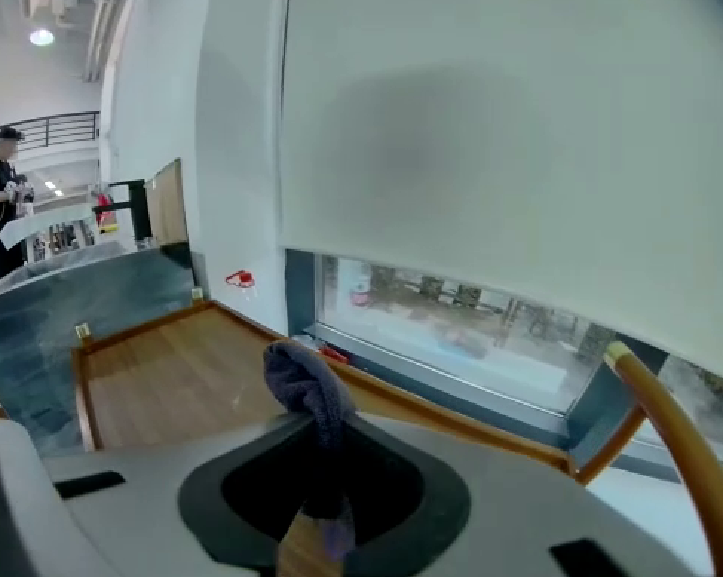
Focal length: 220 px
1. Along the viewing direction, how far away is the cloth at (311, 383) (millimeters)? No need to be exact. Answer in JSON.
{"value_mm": 102}
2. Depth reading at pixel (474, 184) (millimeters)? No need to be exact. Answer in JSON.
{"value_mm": 340}
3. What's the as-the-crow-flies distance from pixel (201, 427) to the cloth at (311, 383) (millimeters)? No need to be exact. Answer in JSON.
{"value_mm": 186}
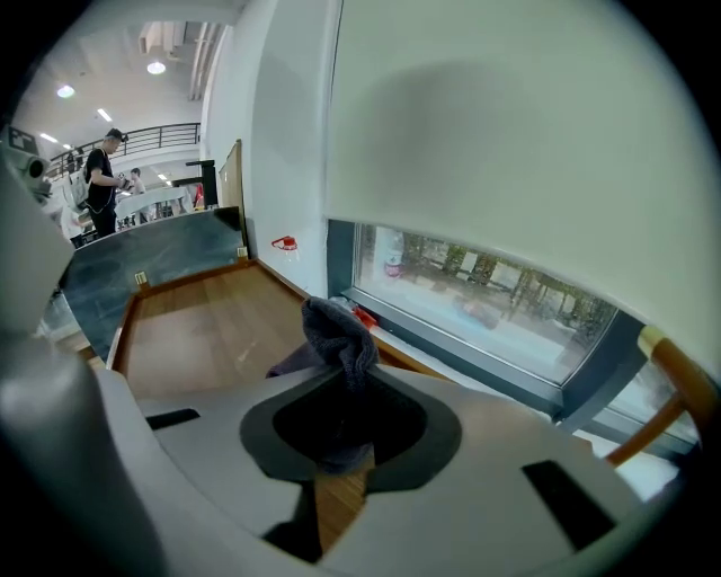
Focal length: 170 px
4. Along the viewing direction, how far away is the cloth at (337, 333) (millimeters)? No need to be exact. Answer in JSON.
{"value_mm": 113}
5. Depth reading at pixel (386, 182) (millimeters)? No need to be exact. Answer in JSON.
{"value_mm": 340}
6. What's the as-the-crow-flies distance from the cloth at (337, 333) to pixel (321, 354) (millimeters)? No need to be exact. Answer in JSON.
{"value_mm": 18}
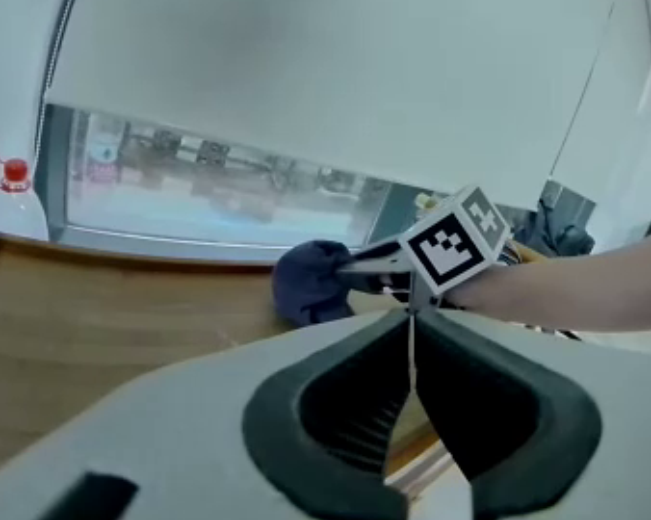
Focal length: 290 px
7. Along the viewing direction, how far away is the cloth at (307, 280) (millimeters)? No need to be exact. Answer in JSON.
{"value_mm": 357}
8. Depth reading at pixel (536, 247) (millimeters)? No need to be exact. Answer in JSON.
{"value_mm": 1360}
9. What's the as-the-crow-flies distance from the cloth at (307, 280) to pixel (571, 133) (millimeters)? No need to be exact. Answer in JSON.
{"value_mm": 1514}
